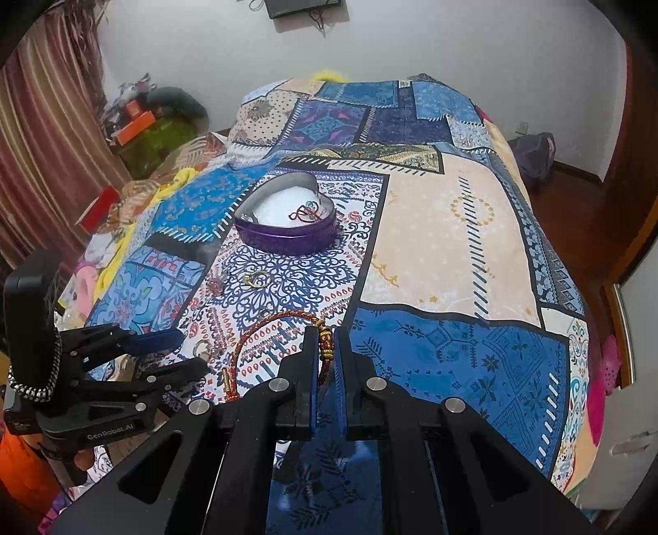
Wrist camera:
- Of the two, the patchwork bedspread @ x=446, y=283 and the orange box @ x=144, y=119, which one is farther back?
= orange box
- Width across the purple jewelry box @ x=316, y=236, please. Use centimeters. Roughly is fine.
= 10
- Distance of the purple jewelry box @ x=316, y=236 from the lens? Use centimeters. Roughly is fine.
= 23
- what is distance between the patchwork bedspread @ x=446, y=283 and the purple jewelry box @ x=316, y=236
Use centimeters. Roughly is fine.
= 12
